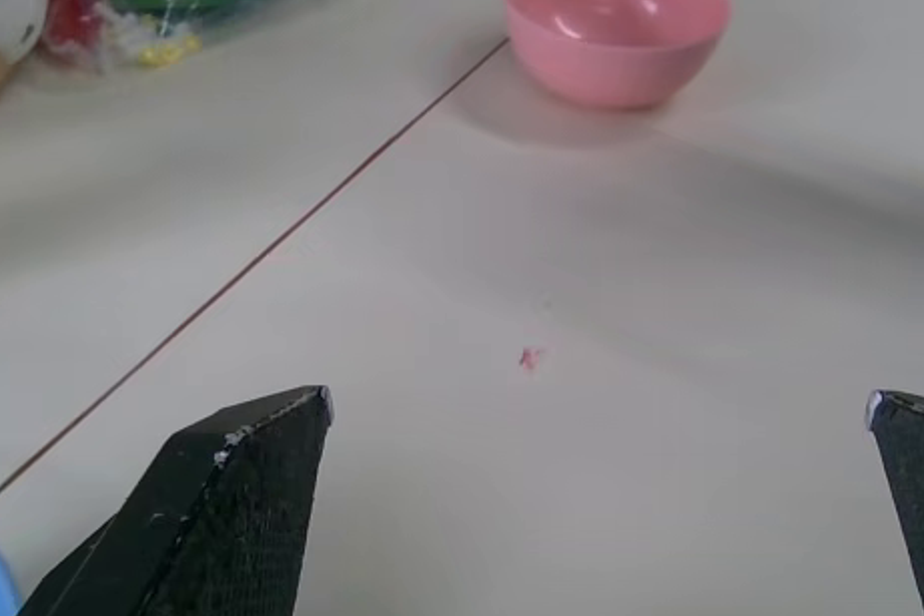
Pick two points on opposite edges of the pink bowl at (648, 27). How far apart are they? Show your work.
Real span ≈ 11.5 cm
Edge pixels: (510, 27), (724, 27)
Apparent span = 724 - 510 = 214 px
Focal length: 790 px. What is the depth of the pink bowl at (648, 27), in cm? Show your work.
Depth = focal length × real span / apparent span = 790 × 11.5 / 214 = 42.5 cm
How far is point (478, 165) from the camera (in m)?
0.384
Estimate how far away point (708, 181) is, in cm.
39.3
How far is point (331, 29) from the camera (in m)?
0.451
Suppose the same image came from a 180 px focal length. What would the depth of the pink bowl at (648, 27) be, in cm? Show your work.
Depth = focal length × real span / apparent span = 180 × 11.5 / 214 = 9.7 cm
